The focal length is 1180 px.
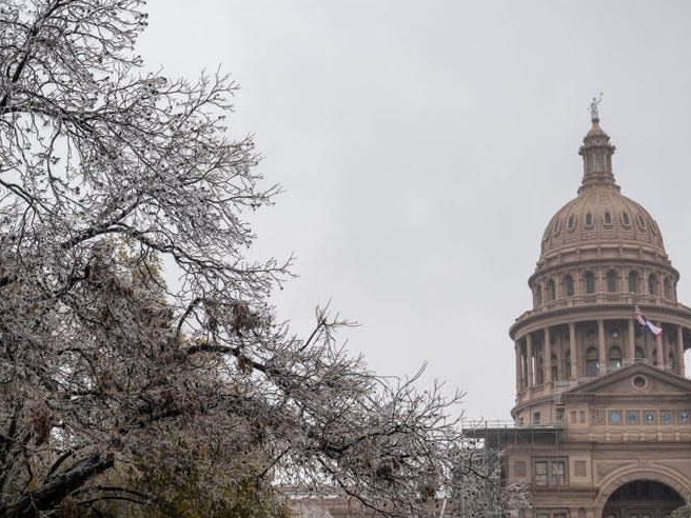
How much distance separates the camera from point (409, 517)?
12773mm

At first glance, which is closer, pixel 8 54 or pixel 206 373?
pixel 8 54

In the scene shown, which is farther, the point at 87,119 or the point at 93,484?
the point at 93,484

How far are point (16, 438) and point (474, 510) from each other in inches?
217

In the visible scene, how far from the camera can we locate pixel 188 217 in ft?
36.9

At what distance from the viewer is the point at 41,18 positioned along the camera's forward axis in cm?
1051

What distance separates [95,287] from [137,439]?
61.9 inches

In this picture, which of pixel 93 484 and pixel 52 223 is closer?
pixel 52 223

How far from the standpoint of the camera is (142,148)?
36.4 feet

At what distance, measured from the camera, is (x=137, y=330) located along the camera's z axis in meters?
11.2

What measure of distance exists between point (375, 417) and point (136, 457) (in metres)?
3.28

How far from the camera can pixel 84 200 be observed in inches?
437

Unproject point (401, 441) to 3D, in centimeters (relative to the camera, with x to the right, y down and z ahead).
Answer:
(59, 190, 1230)

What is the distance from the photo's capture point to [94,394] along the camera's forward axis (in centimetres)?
1148

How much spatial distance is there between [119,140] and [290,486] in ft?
18.4

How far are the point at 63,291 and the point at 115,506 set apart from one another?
14.0m

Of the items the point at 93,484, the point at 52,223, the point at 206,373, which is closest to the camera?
the point at 52,223

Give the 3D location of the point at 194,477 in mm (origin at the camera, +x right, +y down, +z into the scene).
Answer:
(-1765, 2552, 13790)

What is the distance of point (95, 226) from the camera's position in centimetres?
1108

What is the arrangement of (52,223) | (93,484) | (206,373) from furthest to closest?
(93,484)
(206,373)
(52,223)

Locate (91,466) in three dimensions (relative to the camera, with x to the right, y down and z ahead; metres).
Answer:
(-2.64, 2.16, 12.23)

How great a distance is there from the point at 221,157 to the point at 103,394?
2.68m

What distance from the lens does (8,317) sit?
10.4 m
